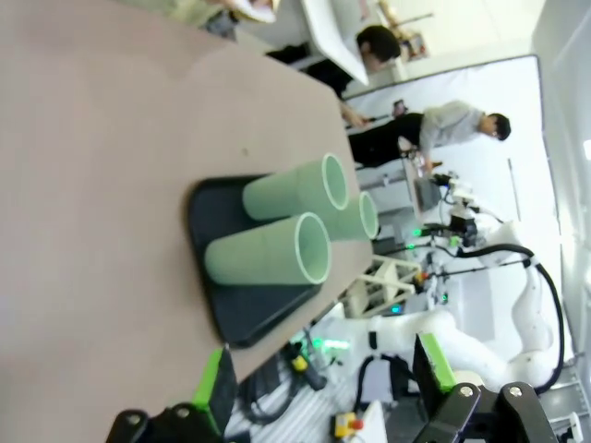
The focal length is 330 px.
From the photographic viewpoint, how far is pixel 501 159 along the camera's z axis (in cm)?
267.9

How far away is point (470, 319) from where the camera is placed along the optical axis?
2.19 m

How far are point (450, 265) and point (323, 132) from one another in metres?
2.54

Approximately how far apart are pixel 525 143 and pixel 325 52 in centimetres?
247.8

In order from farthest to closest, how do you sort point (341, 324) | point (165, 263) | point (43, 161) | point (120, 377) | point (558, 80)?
point (558, 80) → point (341, 324) → point (165, 263) → point (120, 377) → point (43, 161)

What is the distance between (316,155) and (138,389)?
2.285 feet

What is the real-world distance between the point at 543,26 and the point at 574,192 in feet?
6.04

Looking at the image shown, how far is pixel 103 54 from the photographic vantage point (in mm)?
337

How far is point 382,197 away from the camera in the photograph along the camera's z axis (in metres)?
3.01

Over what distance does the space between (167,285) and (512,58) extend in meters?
3.21

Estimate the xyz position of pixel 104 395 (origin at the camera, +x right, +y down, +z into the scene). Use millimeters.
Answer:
(-218, 173, 299)

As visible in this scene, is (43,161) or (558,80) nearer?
(43,161)

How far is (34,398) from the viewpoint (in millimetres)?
225

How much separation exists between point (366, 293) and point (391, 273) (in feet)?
0.95

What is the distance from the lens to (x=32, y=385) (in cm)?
22.7

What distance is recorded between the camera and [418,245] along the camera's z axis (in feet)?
7.73

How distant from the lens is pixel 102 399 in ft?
0.96

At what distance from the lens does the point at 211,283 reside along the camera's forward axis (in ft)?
1.55

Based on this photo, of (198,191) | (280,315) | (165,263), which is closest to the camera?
(165,263)

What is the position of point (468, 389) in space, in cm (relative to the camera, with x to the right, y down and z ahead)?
(5.4, 4.9, 9.2)

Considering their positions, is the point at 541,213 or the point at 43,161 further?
the point at 541,213

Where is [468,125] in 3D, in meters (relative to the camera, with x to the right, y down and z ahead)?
(1.151, -0.779, 2.013)

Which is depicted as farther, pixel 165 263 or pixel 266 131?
pixel 266 131
